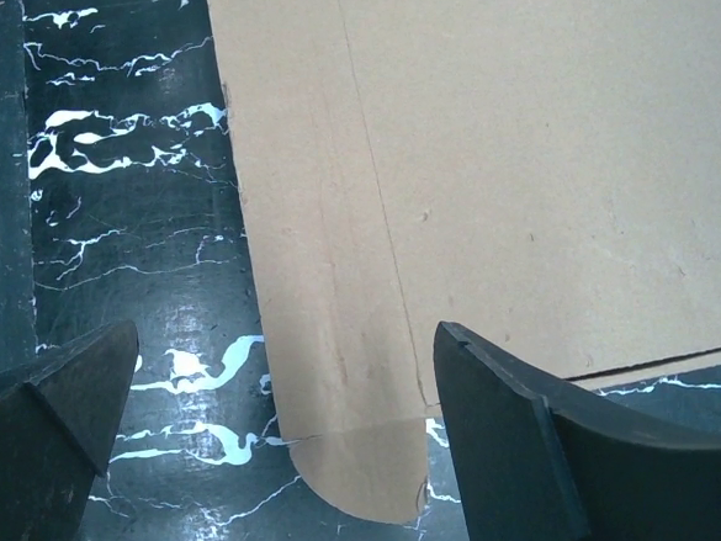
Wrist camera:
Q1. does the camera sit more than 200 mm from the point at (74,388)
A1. nope

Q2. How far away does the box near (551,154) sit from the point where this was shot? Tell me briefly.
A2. Close to 240 mm.

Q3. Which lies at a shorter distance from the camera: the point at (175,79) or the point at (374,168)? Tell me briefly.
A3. The point at (374,168).

